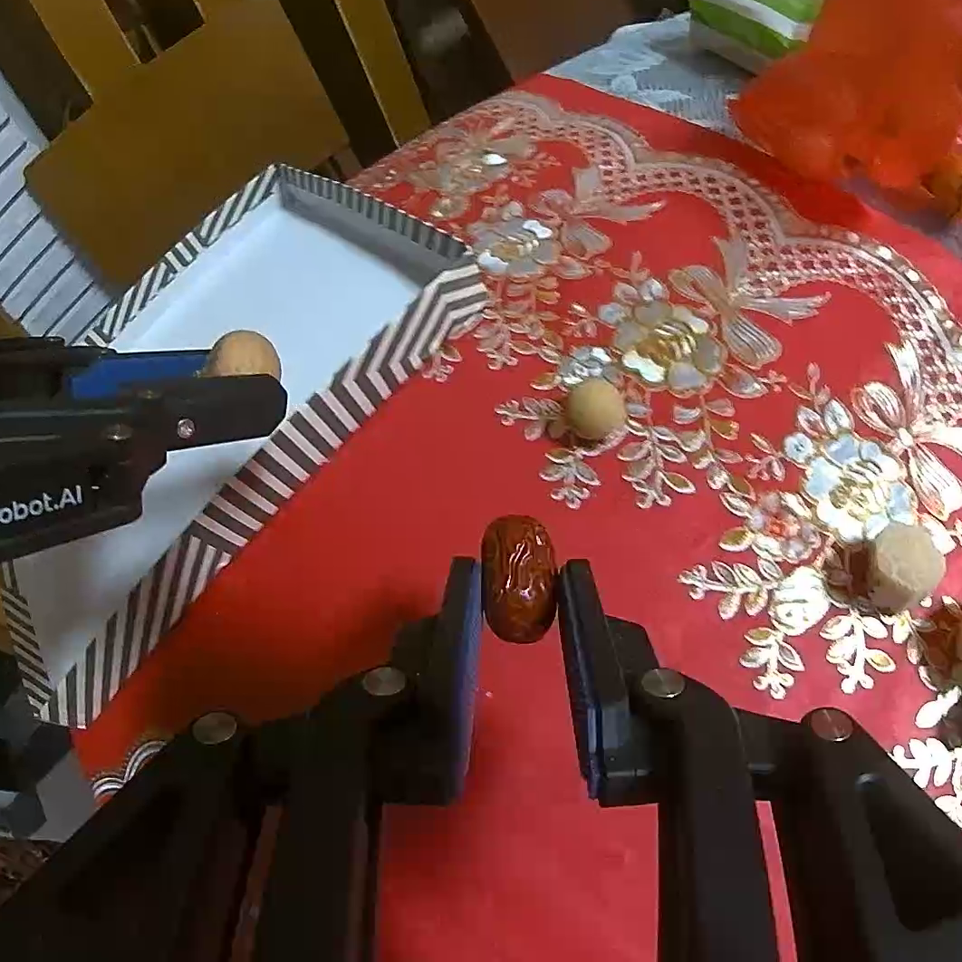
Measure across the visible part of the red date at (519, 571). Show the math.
Real size ≈ 2.9 cm
Endpoints: (516, 515), (524, 644)
Size in pixels = sqrt((524 - 516)^2 + (644 - 515)^2) = 129 px
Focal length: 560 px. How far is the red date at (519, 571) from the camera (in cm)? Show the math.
Depth = focal length * real size / size in pixels = 560 * 2.9 / 129 = 12.6 cm
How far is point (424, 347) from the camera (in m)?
0.26
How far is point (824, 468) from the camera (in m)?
0.20
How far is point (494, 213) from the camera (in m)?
0.32
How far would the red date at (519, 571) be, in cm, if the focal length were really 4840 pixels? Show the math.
Depth = focal length * real size / size in pixels = 4840 * 2.9 / 129 = 108.8 cm
